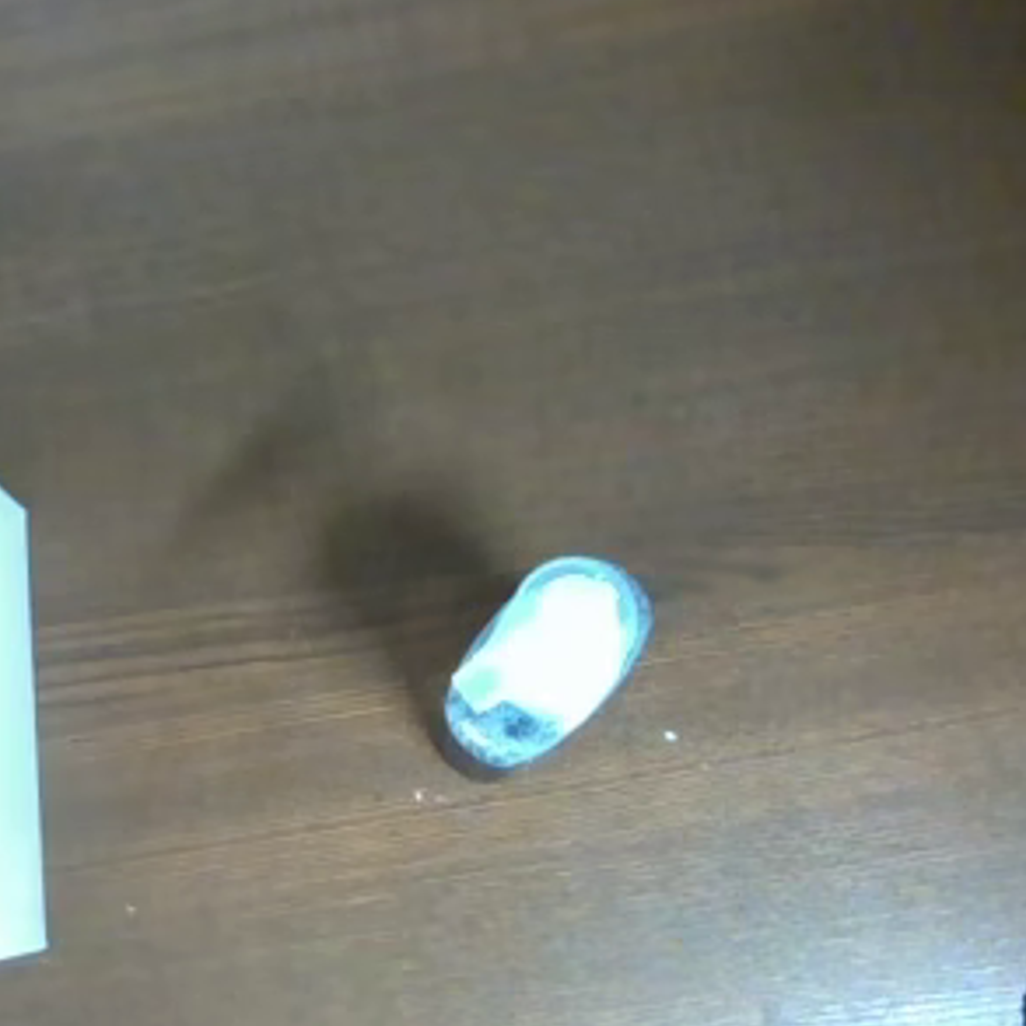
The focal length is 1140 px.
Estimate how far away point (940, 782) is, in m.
0.47
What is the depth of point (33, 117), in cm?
55.1
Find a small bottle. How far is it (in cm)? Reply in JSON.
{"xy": [541, 663], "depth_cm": 33.0}
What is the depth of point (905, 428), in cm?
50.7
